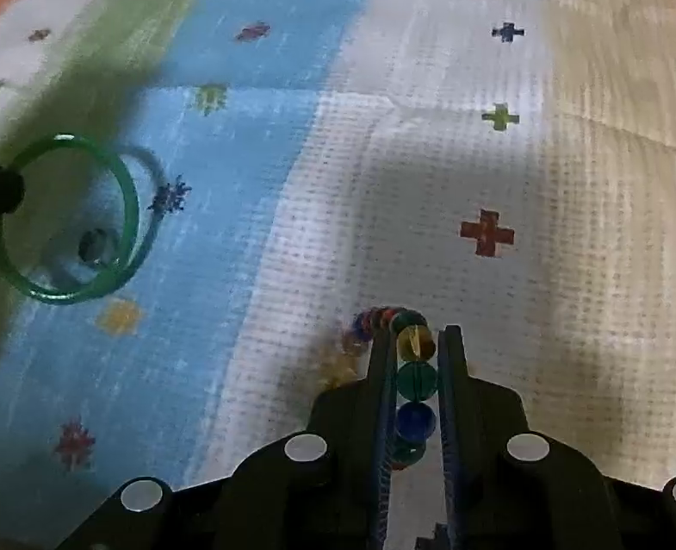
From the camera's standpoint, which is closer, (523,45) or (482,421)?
(482,421)

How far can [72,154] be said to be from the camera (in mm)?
256

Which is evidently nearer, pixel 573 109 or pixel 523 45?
pixel 573 109

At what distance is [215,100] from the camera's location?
0.254 meters

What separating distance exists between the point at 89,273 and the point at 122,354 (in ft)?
0.146

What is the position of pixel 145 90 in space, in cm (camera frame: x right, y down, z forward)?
(-11.0, -9.8, 26.9)

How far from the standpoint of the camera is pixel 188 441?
18.1 centimetres

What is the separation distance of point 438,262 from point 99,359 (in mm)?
142

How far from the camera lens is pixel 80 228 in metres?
0.233

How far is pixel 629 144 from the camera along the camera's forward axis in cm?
19.7

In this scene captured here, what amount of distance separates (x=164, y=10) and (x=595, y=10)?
0.268 m

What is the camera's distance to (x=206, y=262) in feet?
0.696

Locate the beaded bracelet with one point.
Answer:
(414,378)

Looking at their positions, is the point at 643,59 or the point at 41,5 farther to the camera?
the point at 41,5

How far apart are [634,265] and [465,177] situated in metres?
0.076

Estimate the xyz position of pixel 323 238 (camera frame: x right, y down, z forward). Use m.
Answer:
(-0.006, -0.014, 0.206)

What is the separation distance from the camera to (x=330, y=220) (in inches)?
8.21

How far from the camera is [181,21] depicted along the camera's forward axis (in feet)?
0.964
